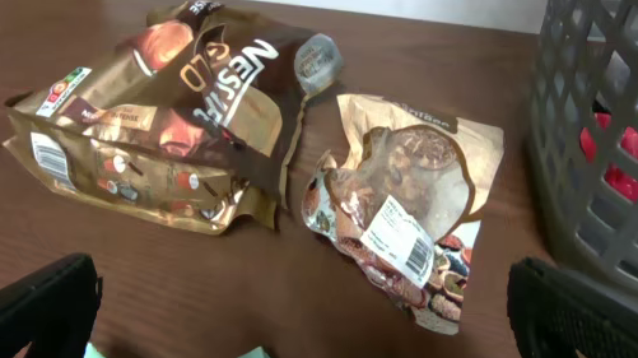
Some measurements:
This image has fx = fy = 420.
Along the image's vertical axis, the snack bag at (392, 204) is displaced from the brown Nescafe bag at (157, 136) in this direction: down.
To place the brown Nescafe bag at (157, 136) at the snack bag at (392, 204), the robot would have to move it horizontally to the right in the image.
